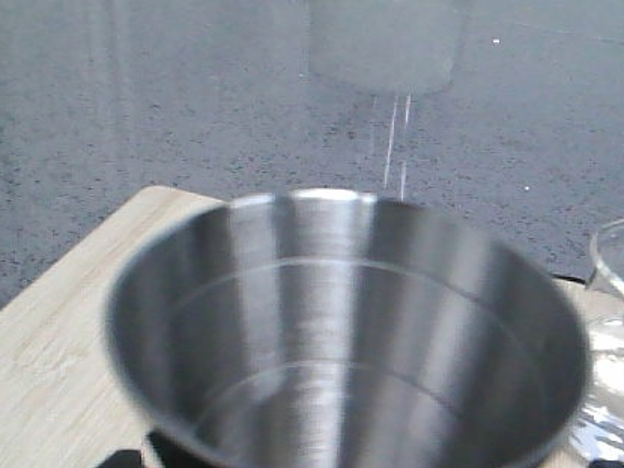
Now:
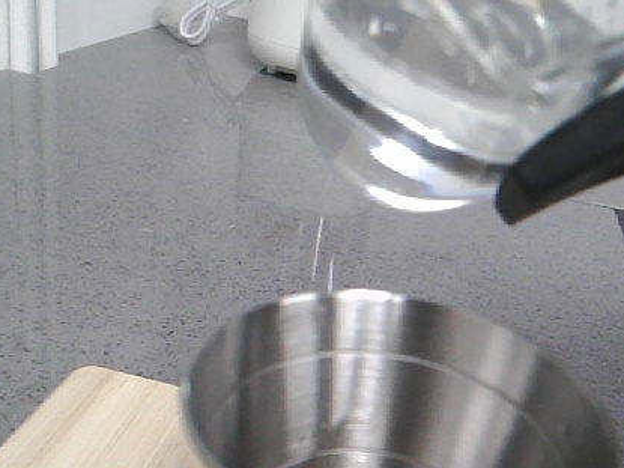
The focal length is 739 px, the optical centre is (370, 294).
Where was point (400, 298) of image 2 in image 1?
moved
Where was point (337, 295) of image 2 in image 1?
moved
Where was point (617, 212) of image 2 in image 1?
out of view
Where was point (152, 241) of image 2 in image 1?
[220, 88]
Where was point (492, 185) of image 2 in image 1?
moved
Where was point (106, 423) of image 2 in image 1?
hidden
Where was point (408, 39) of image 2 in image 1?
out of view
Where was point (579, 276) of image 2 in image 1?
out of view
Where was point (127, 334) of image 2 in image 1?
[195, 168]
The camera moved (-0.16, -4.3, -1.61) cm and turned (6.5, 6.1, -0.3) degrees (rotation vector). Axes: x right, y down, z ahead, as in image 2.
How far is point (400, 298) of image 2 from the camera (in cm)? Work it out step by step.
Same point in image 1: it moved, so can't triangulate
Depth ~ 13.2 cm
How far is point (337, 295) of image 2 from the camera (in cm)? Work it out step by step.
Same point in image 1: it moved, so can't triangulate
Depth ~ 13.1 cm
